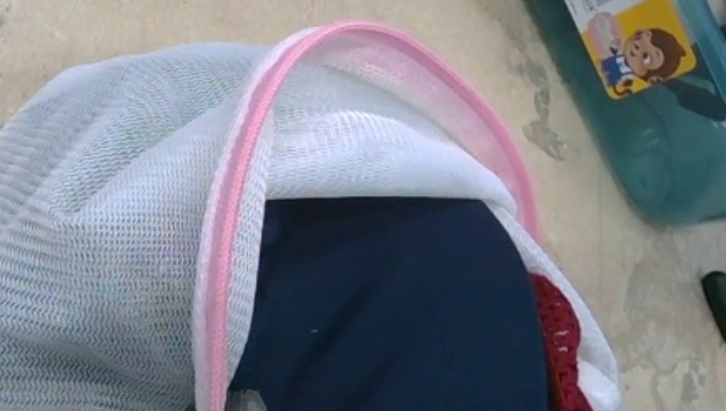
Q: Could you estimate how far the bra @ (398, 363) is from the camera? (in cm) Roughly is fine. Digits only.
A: 17
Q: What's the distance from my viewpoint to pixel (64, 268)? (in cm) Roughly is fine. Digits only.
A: 14
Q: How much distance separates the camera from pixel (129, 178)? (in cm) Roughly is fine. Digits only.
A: 14
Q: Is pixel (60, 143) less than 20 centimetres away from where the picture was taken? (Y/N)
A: Y
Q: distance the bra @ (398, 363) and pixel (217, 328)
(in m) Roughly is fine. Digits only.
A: 0.06
